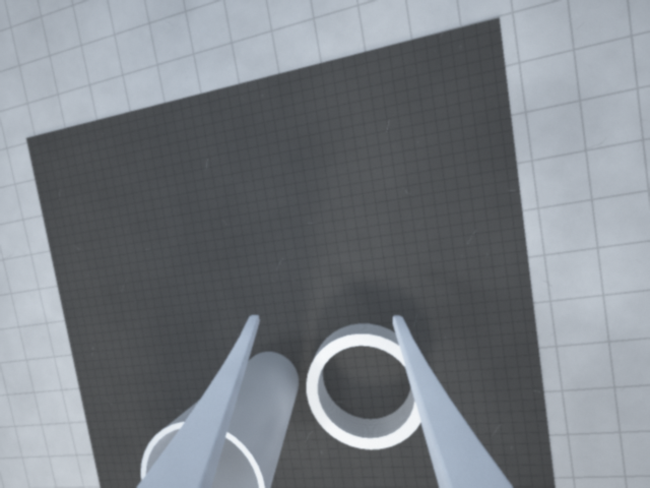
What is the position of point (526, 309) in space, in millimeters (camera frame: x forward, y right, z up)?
(241, 156, -51)

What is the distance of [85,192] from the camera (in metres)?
0.297

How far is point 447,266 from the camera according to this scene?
24.8 cm

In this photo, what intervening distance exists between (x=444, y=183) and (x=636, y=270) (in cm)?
15.1

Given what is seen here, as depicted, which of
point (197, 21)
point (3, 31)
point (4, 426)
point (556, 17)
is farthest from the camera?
point (4, 426)

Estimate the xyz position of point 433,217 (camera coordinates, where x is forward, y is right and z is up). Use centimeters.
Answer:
(24.6, 8.6, 2.1)

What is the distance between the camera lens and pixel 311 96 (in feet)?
0.833

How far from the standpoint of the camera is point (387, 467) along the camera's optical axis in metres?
0.270

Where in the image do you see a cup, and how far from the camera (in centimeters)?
(247, 425), 17.7 centimeters

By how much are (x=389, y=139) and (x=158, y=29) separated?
0.738ft

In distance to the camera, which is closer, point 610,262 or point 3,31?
point 610,262

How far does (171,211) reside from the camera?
284 millimetres

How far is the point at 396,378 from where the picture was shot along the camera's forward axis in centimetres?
26.2

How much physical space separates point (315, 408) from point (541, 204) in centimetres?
23.6

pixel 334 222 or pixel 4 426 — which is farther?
pixel 4 426

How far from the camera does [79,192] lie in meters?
0.298

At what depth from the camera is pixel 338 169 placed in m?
0.255

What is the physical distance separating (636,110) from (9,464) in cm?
67.6
